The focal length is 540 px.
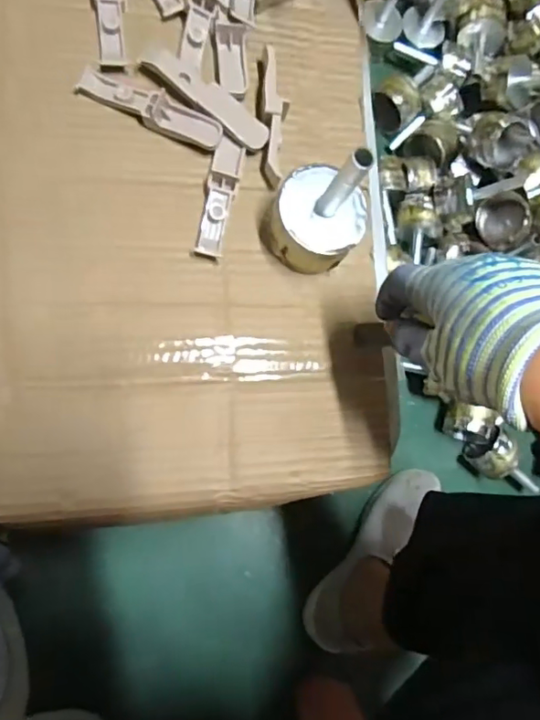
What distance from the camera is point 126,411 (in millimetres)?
354

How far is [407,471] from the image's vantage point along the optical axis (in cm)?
68.1

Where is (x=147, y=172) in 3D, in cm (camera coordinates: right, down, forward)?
(-8.4, -12.8, 39.1)

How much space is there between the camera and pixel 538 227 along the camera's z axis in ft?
2.247

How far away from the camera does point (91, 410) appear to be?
35.0 centimetres

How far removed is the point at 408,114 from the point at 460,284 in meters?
0.563

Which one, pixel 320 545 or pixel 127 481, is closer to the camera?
pixel 127 481

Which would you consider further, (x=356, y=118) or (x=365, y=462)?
(x=356, y=118)

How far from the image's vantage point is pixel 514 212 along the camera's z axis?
2.291 ft

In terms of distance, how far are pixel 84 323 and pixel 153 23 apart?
22.4cm

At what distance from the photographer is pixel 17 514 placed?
33.9cm

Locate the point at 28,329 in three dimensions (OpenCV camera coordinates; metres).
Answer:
(-0.156, -0.018, 0.359)

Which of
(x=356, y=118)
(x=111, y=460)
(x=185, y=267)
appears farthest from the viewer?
(x=356, y=118)

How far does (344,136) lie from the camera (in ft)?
1.415

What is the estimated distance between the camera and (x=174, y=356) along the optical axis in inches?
14.53

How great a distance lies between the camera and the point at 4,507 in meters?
0.337

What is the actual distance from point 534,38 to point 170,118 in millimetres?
601

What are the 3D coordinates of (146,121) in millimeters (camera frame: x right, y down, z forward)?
(-84, -161, 391)

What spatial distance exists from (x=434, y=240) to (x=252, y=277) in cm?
42.7

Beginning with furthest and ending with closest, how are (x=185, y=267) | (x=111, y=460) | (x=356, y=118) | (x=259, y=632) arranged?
(x=259, y=632), (x=356, y=118), (x=185, y=267), (x=111, y=460)

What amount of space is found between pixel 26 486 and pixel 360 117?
1.185ft

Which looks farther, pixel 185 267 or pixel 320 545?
pixel 320 545

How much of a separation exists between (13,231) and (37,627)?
438 millimetres
